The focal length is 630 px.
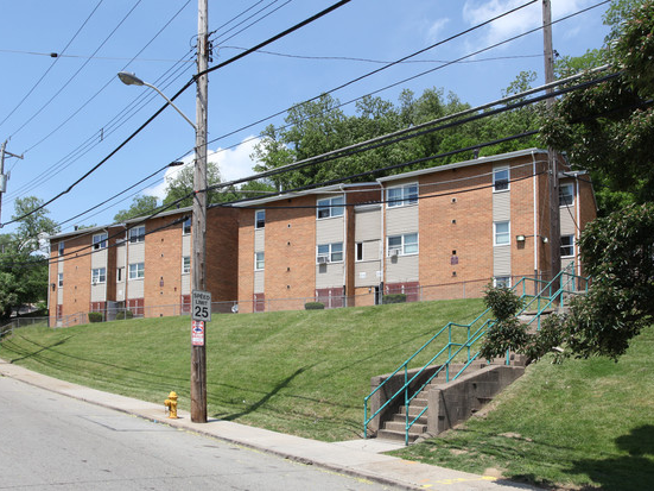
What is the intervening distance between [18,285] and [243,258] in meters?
39.2

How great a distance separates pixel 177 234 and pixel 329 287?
15649 mm

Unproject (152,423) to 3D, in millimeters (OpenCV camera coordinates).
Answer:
(-4456, 4545, 16135)

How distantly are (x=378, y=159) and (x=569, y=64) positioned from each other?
18050 millimetres

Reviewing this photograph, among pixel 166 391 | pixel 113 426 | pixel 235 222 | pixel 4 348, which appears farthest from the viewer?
pixel 235 222

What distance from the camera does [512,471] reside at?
1050cm

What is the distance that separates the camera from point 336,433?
14.5 metres

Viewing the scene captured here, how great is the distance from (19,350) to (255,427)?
29483 millimetres

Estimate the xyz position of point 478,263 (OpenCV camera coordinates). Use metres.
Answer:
(8.46, 0.99, 35.35)

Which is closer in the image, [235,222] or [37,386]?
[37,386]

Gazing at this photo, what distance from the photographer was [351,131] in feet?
228

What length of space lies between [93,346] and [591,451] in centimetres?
3022

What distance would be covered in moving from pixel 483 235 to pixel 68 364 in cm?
2288

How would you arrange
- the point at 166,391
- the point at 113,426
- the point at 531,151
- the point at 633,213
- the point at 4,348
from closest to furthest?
the point at 633,213 < the point at 113,426 < the point at 166,391 < the point at 531,151 < the point at 4,348

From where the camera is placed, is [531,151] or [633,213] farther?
[531,151]

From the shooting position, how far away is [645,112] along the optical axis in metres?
8.93

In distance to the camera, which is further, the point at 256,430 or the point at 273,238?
the point at 273,238

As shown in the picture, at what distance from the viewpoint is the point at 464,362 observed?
16.4 metres

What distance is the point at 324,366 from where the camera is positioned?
2002 cm

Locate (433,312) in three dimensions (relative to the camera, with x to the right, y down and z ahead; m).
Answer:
(4.15, 2.58, 24.65)

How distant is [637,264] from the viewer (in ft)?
28.6

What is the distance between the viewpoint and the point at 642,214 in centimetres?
854

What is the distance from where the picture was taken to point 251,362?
2323 centimetres
